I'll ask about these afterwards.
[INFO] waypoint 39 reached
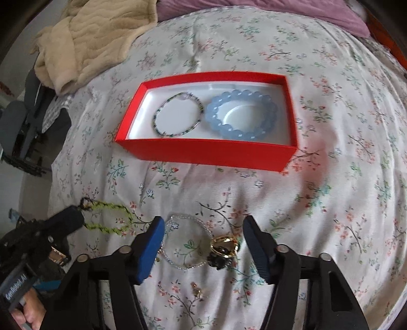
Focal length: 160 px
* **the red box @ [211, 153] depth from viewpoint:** 6 inches
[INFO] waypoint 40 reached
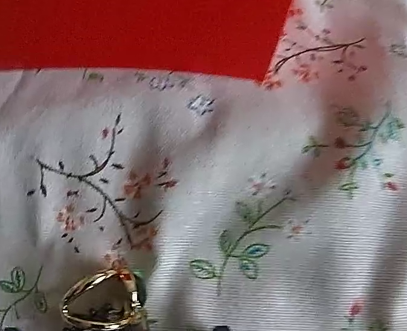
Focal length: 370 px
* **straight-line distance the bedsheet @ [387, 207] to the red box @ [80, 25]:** 5 inches
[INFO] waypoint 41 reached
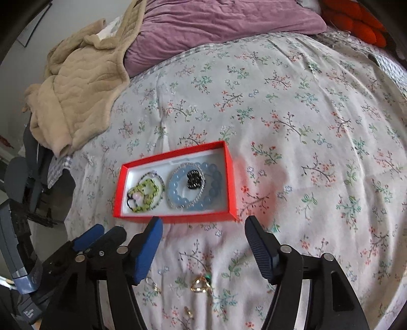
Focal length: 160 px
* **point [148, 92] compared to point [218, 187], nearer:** point [218, 187]
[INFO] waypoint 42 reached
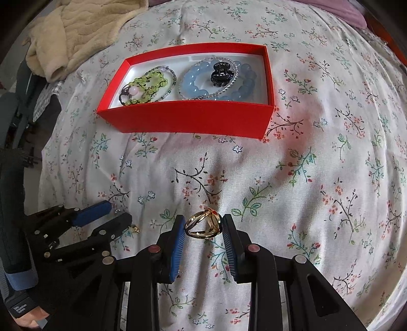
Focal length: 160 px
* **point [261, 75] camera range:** 5 inches
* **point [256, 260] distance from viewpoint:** 3 inches
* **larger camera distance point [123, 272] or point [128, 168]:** point [128, 168]
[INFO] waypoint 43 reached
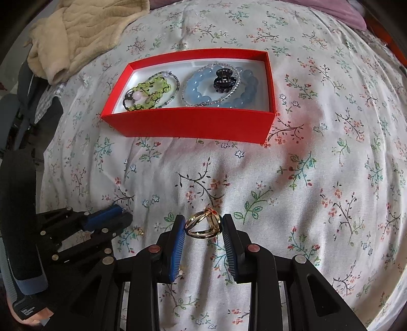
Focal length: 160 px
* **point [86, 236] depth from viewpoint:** 7 inches
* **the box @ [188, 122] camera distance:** 5 inches
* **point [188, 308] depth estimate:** 5 inches
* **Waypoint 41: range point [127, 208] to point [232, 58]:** 15 inches
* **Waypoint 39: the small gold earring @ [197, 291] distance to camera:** 5 inches
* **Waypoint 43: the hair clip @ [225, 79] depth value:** 5 inches
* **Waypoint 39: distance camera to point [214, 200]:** 6 inches
